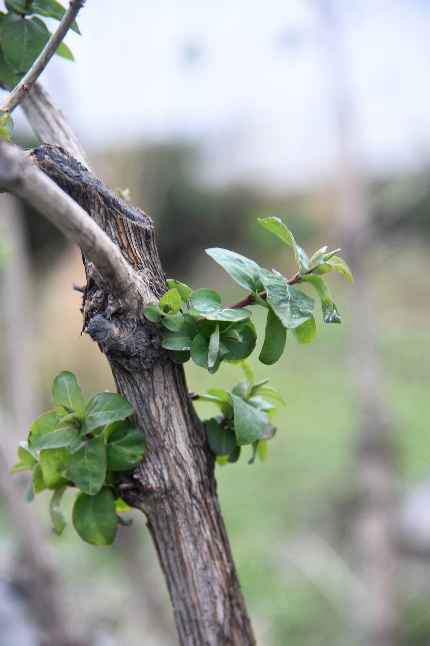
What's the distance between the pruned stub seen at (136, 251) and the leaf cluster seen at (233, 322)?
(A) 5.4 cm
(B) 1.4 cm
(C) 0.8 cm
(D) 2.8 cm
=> (A)
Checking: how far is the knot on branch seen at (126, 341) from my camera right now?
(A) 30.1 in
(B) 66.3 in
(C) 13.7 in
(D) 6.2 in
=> (C)
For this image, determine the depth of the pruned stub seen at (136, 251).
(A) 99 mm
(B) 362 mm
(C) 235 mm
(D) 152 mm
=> (B)
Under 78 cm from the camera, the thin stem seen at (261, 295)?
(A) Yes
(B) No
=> (A)
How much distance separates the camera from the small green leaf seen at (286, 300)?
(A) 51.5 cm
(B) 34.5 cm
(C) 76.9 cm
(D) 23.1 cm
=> (B)
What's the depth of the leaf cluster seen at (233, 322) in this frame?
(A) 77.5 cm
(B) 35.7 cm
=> (B)
